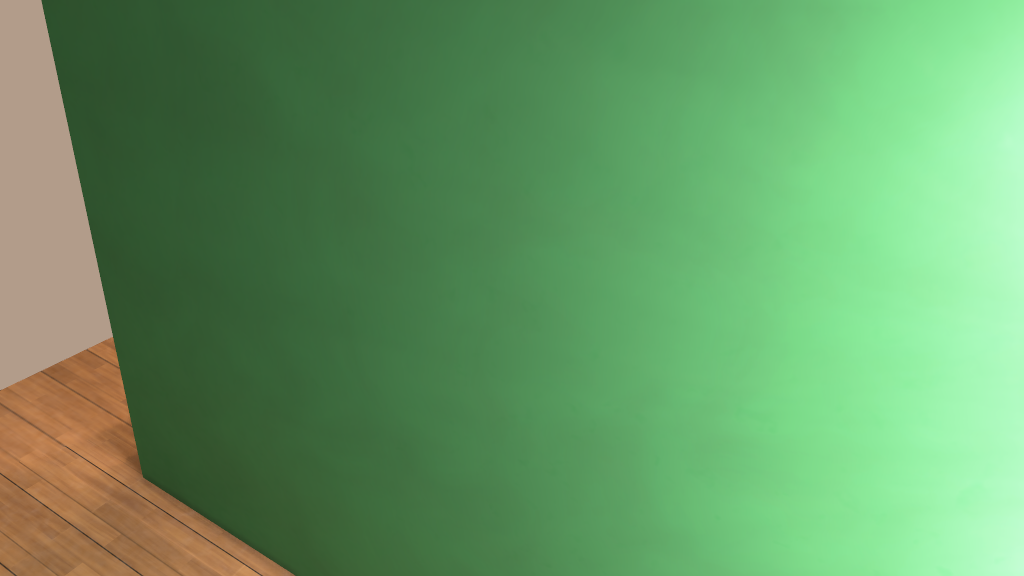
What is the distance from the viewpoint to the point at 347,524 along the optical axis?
7.339ft

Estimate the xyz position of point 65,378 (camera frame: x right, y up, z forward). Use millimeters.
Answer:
(-2275, -461, 3325)

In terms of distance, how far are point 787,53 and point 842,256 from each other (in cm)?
36.0

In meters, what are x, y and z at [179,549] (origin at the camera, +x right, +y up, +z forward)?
(-1.321, -1.039, 2.593)

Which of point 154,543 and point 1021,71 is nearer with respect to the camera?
point 1021,71

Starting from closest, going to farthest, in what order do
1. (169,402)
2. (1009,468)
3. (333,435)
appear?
1. (1009,468)
2. (333,435)
3. (169,402)

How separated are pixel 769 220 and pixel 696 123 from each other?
218mm

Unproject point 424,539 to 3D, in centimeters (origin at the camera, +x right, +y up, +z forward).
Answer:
(-27.6, -79.4, 206.0)

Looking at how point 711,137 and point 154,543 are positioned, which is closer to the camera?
point 711,137

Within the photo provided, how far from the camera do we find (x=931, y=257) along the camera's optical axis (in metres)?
1.075

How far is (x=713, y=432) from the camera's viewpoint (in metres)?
1.405

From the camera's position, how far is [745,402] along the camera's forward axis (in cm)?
134.0

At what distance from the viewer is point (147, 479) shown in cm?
285.3

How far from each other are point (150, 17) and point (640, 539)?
6.040ft

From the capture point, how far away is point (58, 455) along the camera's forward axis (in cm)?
290.7

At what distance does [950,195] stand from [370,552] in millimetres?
1990

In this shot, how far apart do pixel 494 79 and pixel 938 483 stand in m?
1.148

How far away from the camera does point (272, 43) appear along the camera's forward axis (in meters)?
1.548

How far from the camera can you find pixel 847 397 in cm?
123.5

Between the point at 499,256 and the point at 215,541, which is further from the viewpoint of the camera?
the point at 215,541

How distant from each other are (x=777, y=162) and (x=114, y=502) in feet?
9.489

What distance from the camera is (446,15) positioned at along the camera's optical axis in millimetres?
1309

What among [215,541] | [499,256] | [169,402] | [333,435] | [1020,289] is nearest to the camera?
[1020,289]
